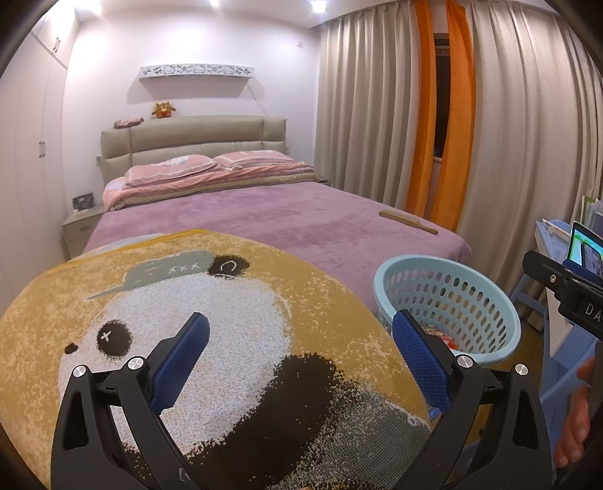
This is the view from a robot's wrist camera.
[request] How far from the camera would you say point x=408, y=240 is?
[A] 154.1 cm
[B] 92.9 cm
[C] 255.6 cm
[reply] [B] 92.9 cm
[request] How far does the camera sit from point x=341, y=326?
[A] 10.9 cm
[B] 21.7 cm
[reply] [B] 21.7 cm
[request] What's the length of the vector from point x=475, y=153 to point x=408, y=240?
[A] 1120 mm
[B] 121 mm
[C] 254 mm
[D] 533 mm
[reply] [A] 1120 mm
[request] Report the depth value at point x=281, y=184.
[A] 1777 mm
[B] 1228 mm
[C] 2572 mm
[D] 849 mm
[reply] [A] 1777 mm
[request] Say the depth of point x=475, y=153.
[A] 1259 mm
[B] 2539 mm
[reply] [A] 1259 mm
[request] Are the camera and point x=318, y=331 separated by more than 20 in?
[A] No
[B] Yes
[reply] [A] No
